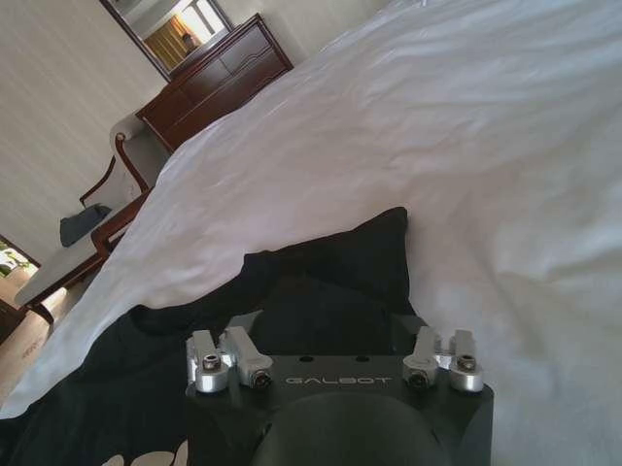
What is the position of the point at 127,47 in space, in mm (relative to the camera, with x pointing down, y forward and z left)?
(-1514, 3003, 1419)

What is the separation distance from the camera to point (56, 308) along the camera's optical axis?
11.951 feet

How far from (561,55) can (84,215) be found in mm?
3733

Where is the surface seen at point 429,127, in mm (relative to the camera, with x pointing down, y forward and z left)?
(-117, 407, -132)

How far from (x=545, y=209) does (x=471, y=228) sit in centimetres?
4.7

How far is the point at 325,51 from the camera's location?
1.250 m

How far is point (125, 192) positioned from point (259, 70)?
4.611 feet

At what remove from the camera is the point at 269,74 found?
108.28 inches

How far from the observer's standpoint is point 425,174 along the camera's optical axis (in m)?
0.355

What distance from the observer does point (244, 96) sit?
9.241ft

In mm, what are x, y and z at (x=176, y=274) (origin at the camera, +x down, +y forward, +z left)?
(50, 506, 173)

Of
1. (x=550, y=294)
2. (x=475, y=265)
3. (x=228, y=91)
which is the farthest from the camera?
(x=228, y=91)

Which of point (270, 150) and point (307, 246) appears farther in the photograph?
point (270, 150)

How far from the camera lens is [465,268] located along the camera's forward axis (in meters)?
0.247

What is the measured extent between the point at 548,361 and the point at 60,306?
425.3 centimetres

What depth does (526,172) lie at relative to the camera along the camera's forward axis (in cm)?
27.2

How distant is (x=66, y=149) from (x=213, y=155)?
3099 millimetres

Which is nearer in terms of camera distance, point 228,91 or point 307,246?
point 307,246

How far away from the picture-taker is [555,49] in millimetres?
373

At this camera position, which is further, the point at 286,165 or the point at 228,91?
the point at 228,91

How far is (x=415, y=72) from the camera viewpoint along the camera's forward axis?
53.3cm

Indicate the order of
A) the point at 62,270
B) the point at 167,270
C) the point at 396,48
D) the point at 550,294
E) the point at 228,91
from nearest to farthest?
the point at 550,294, the point at 167,270, the point at 396,48, the point at 228,91, the point at 62,270

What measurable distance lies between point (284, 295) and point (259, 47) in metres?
2.737
